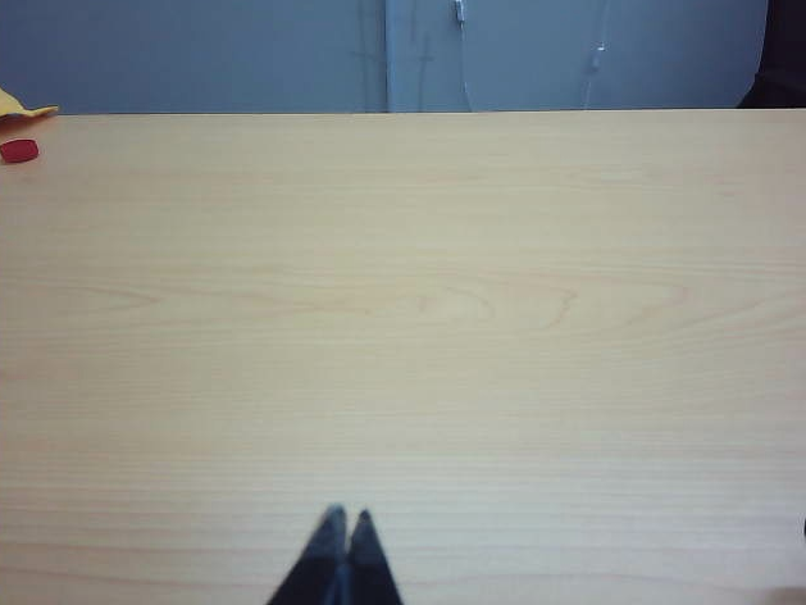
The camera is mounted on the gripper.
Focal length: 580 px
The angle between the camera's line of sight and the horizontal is 36 degrees.
